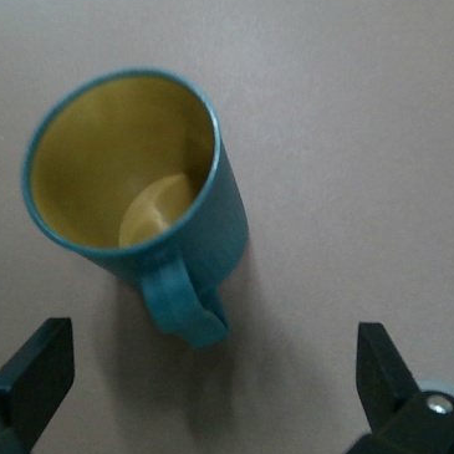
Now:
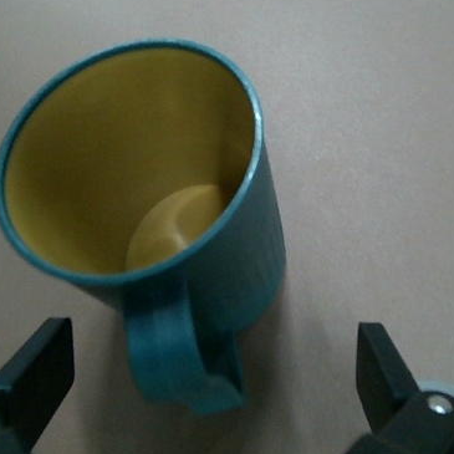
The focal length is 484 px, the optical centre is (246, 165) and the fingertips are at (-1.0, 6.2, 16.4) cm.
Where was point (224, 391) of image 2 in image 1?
[214, 323]
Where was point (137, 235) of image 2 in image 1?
[126, 219]
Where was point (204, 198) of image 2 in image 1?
[176, 185]
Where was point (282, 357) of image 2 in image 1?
[255, 299]
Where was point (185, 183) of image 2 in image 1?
[160, 174]
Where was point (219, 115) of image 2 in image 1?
[183, 120]
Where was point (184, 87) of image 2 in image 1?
[155, 103]
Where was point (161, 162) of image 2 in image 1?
[140, 159]
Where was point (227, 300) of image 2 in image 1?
[208, 259]
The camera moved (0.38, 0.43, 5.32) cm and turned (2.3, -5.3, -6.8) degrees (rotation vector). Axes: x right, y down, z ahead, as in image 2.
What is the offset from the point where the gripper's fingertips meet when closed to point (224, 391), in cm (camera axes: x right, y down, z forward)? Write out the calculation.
Match in image 1: (214, 323)
Lens distortion: small
Without the rotation = (214, 323) rotated by (-2.3, 5.3, 6.8) degrees = (239, 342)
Parallax in y = 342 − 391 = -49 px
Pixels from centre = 342 − 165 = 177 px
Depth = (focal length × move down − pixels from centre × move ahead) ÷ parallax = (484 × 0.43 − 177 × 5.32) ÷ (-49) = (208.12 − 941.64) ÷ (-49) = -733.52 ÷ (-49) = 15.0 cm
Right of the camera = (x − centre x) × depth ÷ focal length = (224 − 246) × 15.0 ÷ 484 = -0.7 cm
Down from the camera = (y − centre y) × depth ÷ focal length = (391 − 165) × 15.0 ÷ 484 = 7.0 cm
From the fingertips = (right, down, depth) − fingertips = (-0.7, 7.0, 15.0) − (-1.0, 6.2, 16.4) = (0.3, 0.8, -1.4) cm
Between the fingers? yes
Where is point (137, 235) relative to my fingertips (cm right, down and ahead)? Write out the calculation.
Match in image 1: (126, 219)
Lens distortion: small
Without the rotation = (126, 219) rotated by (-2.3, 5.3, 6.8) degrees = (165, 226)
Parallax in x = 165 − 137 = 28 px
Pixels from centre = 165 − 246 = -81 px
Depth = (focal length × move right − pixels from centre × move ahead) ÷ parallax = (484 × 0.38 − (-81) × 5.32) ÷ 28 = (183.92 − (-430.92)) ÷ 28 = 614.84 ÷ 28 = 22.0 cm
Right of the camera = (x − centre x) × depth ÷ focal length = (137 − 246) × 22.0 ÷ 484 = -5.0 cm
Down from the camera = (y − centre y) × depth ÷ focal length = (235 − 165) × 22.0 ÷ 484 = 3.2 cm
From the fingertips = (right, down, depth) − fingertips = (-5.0, 3.2, 22.0) − (-1.0, 6.2, 16.4) = (-4.0, -3.0, 5.6) cm
Between the fingers? no
